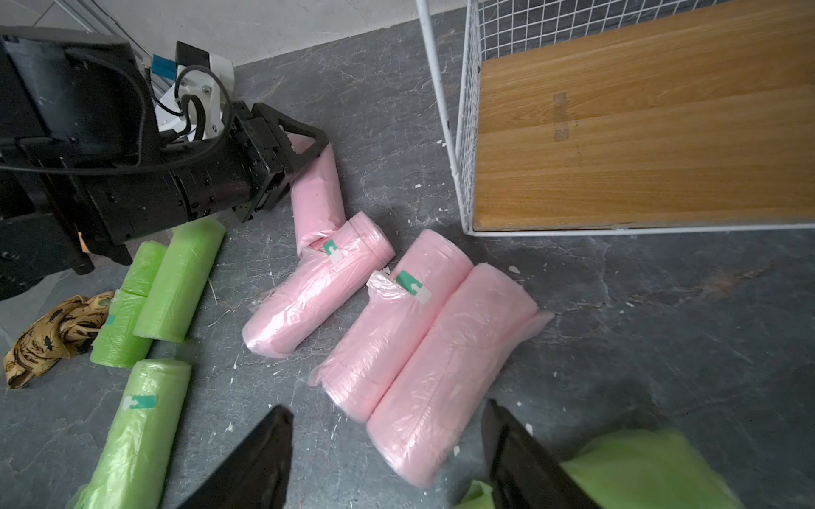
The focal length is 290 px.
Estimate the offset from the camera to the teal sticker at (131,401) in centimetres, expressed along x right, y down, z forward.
(-23.6, 12.5, 25.9)

